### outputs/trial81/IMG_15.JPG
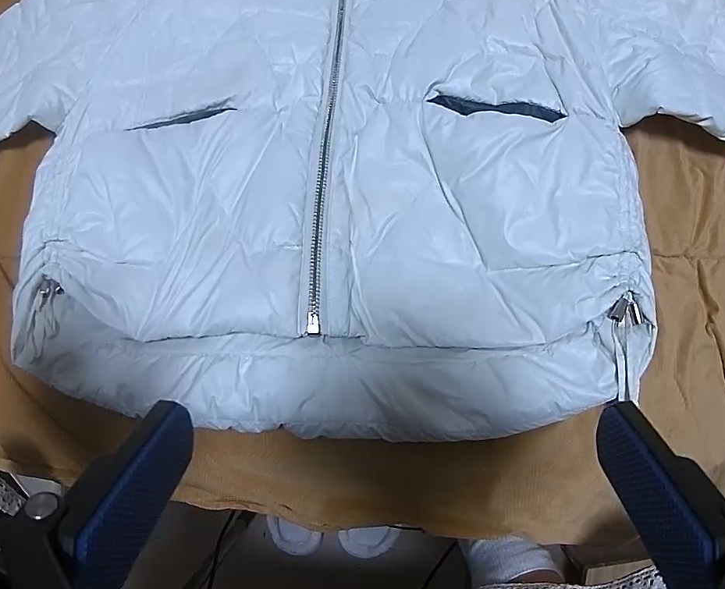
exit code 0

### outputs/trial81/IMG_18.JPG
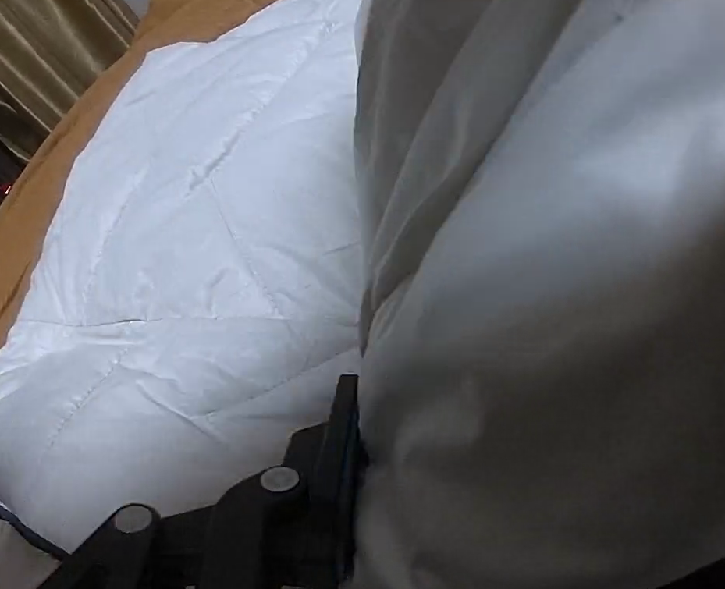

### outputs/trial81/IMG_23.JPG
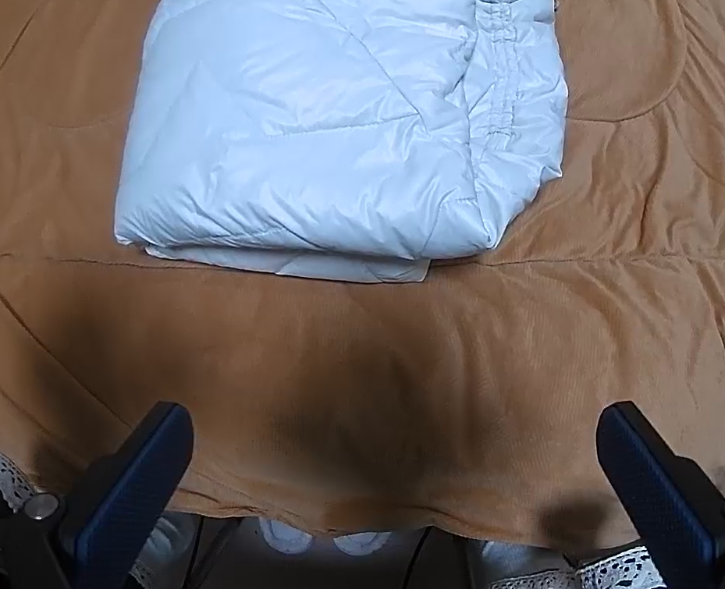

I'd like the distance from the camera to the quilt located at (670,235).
38.8 cm
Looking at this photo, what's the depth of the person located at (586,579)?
29.8 cm
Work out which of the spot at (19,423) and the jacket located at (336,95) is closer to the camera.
the jacket located at (336,95)
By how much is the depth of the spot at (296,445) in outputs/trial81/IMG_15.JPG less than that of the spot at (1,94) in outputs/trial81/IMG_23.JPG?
11.1 cm
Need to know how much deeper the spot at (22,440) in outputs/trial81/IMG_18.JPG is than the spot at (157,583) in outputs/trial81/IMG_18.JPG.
12.3 cm
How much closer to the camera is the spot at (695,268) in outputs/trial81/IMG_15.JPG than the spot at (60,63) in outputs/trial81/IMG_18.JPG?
101.1 cm
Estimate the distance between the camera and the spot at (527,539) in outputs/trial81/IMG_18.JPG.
6.1 cm
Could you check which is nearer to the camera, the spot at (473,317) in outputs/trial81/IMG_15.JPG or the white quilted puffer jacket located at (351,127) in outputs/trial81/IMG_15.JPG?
the spot at (473,317) in outputs/trial81/IMG_15.JPG
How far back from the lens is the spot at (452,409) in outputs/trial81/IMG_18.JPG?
7.2 cm
